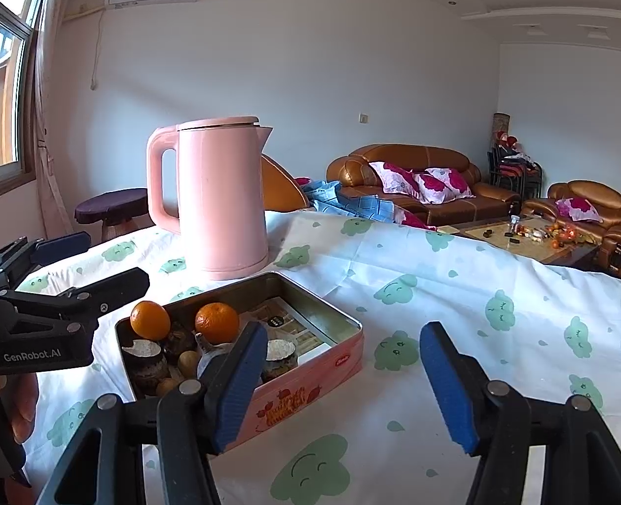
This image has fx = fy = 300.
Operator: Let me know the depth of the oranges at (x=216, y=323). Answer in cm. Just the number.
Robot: 28.4
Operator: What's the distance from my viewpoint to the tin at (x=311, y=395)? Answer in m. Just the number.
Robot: 0.230
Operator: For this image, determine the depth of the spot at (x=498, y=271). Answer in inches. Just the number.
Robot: 14.2
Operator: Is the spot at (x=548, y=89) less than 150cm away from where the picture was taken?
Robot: Nope.
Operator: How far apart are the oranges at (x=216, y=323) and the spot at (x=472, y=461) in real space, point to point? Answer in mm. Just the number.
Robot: 257
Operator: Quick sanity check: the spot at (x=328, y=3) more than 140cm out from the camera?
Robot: Yep.
